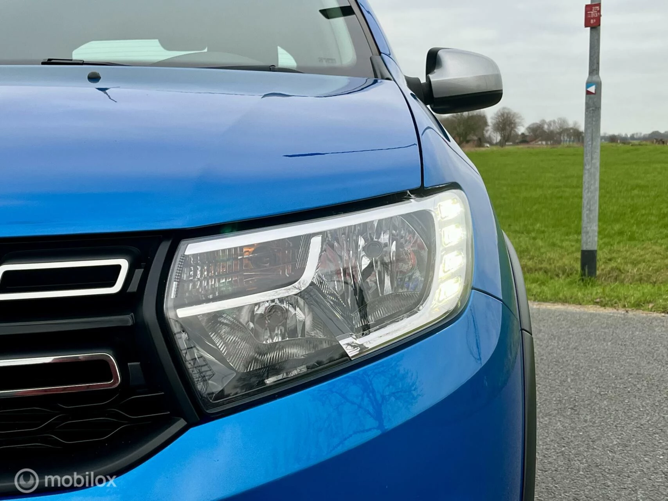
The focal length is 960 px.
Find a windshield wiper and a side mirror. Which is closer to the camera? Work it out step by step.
Windshield wiper: pixel (258, 68), depth ≈ 215.2 cm
Side mirror: pixel (461, 81), depth ≈ 242.8 cm
Compare the depths: 215.2 < 242.8
Closer to the camera: windshield wiper
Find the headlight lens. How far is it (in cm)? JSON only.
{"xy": [314, 292], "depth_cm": 145.0}
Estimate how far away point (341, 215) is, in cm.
146.7
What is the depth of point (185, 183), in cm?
140.4
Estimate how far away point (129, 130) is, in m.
1.528
